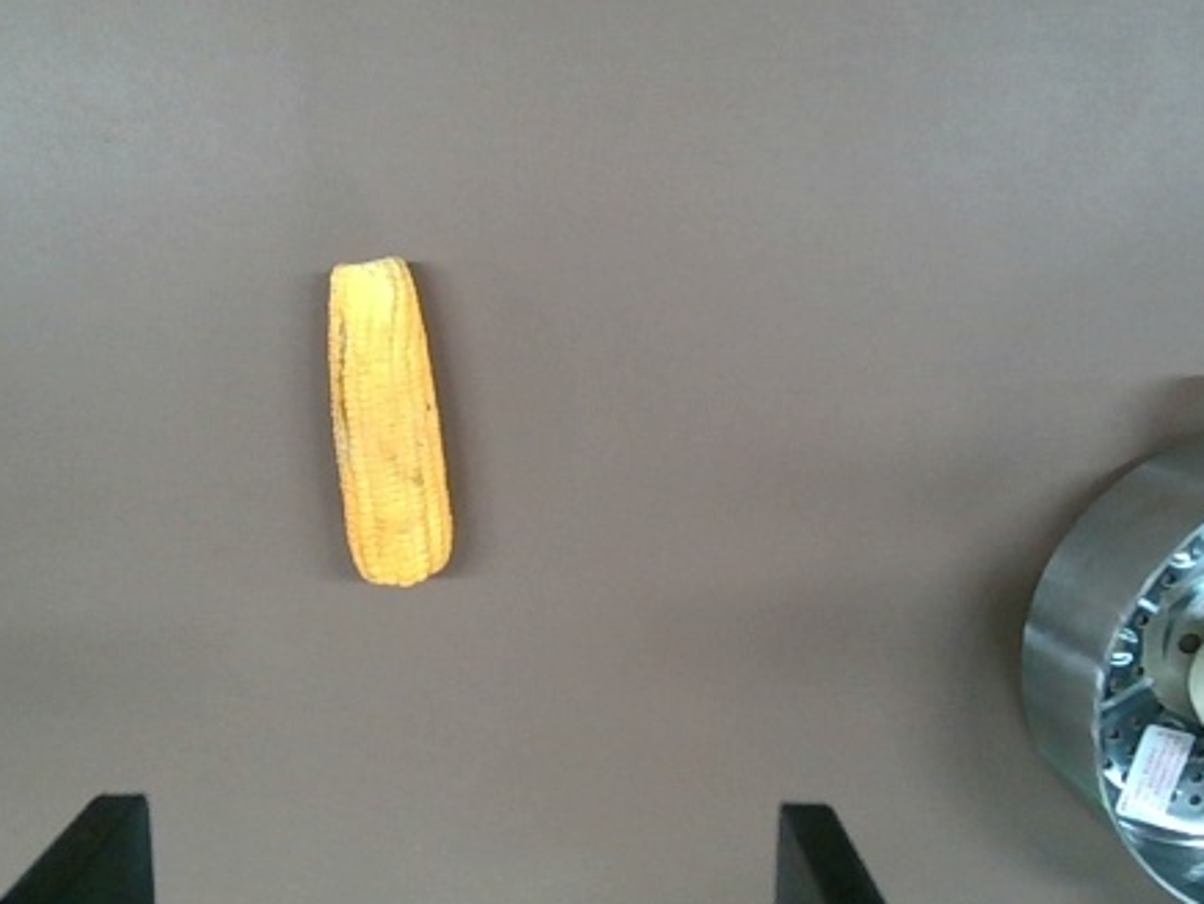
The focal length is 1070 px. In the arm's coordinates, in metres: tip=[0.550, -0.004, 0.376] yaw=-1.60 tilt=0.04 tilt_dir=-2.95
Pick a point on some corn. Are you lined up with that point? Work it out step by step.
Corn: at (381, 367)
Spot straight below the gripper: (507, 439)
Error right in the picture ≈ -0.056 m
Error up in the picture ≈ 0.040 m
Picture right, in the arm's axes = (cos(yaw), sin(yaw)) = (cos(-1.60), sin(-1.60)) = (-0.029, -1.000)
Picture up, in the arm's axes = (-sin(yaw), cos(yaw)) = (1.000, -0.029)
Move = error right × picture right + error up × picture up = -0.056 × (-0.029, -1.000) + 0.040 × (1.000, -0.029) = (0.042, 0.055) m
Goal = tip + move = (0.550, -0.004) + (0.042, 0.055) = (0.592, 0.051) m
Length of the move = √(0.042² + 0.055²) = 0.069 m
Lined up (within 0.02 m)? 0.069 ≥ 0.02, so no
